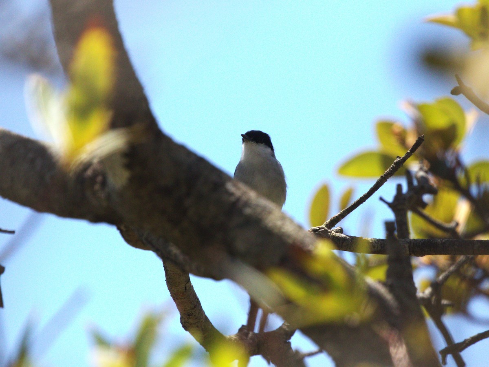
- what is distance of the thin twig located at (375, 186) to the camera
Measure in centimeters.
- 61 cm
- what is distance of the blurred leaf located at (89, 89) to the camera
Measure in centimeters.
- 33 cm
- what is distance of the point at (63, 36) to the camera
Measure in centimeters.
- 38 cm
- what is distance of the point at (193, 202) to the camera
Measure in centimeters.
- 38 cm
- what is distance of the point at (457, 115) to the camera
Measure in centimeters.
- 71 cm
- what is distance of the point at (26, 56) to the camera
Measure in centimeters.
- 47 cm
